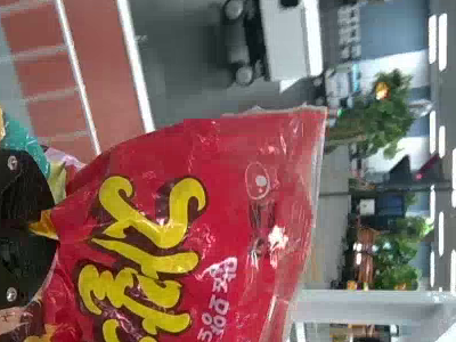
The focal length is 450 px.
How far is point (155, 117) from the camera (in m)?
2.60
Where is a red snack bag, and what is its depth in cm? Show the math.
Pixel: (185, 227)
Endpoints: (50, 214), (299, 277)
Span in the image = sqrt((299 - 50)**2 + (277 - 214)**2) = 257 px
Real span ~ 11.3 cm
Distance from the camera = focal length * real span / span in the image = 450 * 11.3 / 257 = 19.8 cm
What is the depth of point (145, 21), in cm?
248.1
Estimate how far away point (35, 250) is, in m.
0.17
